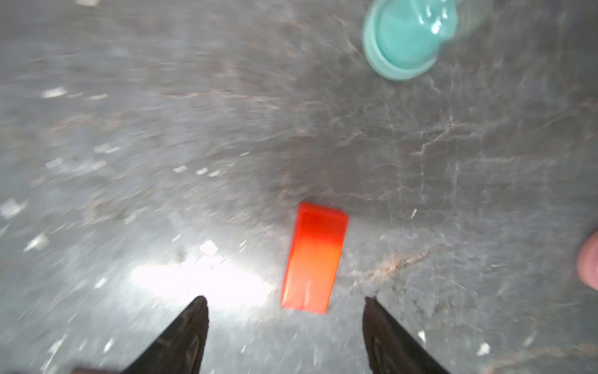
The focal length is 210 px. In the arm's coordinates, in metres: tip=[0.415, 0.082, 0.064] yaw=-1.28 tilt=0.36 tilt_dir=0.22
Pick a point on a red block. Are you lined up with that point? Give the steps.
Red block: at (320, 229)
Going straight down, the gripper lands at: (288, 273)
Gap right in the picture ≈ 0.018 m
Gap up in the picture ≈ 0.026 m
Picture right, in the arm's axes = (cos(yaw), sin(yaw)) = (cos(-1.28), sin(-1.28)) = (0.287, -0.958)
Picture up, in the arm's axes = (-sin(yaw), cos(yaw)) = (0.958, 0.287)
Move = gap right * picture right + gap up * picture up = 0.018 * (0.287, -0.958) + 0.026 * (0.958, 0.287) = (0.030, -0.010) m
Target = tip + move = (0.415, 0.082) + (0.030, -0.010) = (0.445, 0.072) m
Distance to move = sqrt(0.030^2 + (-0.010)^2) = 0.032 m
Lined up (within 0.02 m)? 0.032 >= 0.02, so no
